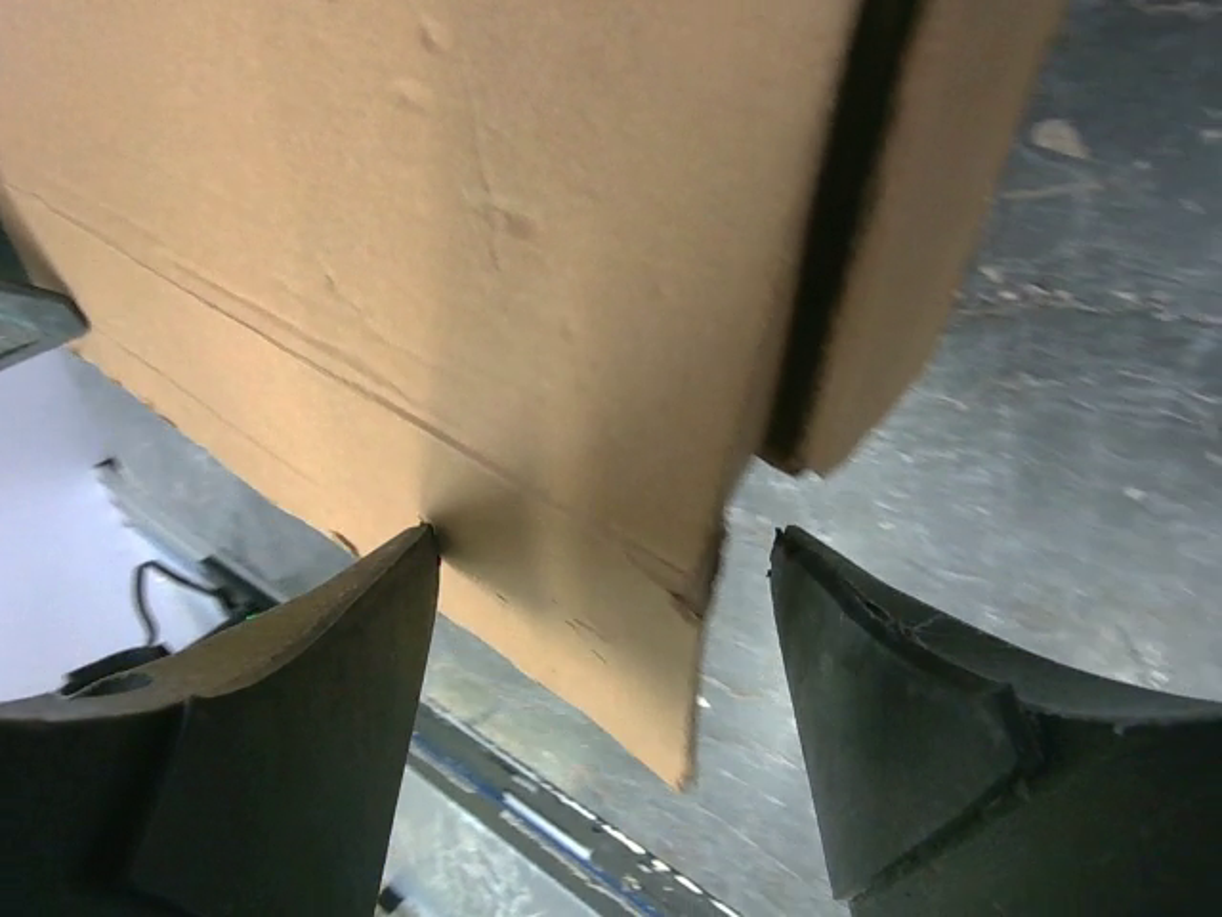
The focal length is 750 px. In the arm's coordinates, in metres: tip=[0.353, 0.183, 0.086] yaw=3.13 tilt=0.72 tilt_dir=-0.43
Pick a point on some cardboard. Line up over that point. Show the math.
Cardboard: pixel (252, 211)
Spot straight below the gripper: (601, 545)
Offset right in the picture ~ -0.072 m
Offset up in the picture ~ 0.057 m
Picture right, in the arm's axes = (cos(yaw), sin(yaw)) = (cos(3.13), sin(3.13)) = (-1.000, 0.012)
Picture up, in the arm's axes = (-sin(yaw), cos(yaw)) = (-0.012, -1.000)
Move = offset right * picture right + offset up * picture up = -0.072 * (-1.000, 0.012) + 0.057 * (-0.012, -1.000) = (0.071, -0.058) m
New position = tip + move = (0.353, 0.183) + (0.071, -0.058) = (0.424, 0.125) m
Length of the move = sqrt(0.071**2 + (-0.058)**2) = 0.092 m
Lined up already (within 0.02 m)? 0.092 >= 0.02, so no
